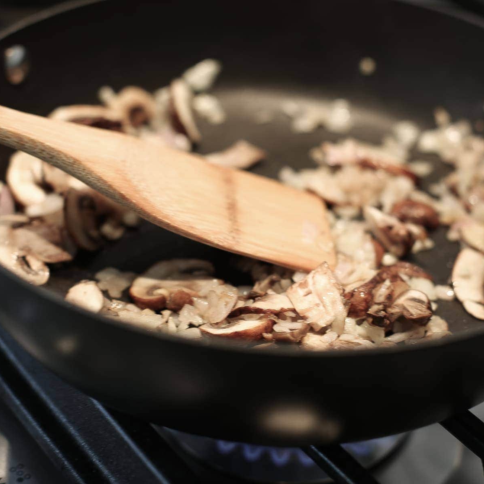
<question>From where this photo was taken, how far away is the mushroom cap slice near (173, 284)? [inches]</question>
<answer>Approximately 12.2 inches.</answer>
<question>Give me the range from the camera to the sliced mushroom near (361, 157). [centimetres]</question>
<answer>Approximately 37.3 centimetres.</answer>
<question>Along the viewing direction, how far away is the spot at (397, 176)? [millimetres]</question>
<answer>Approximately 367 millimetres.</answer>
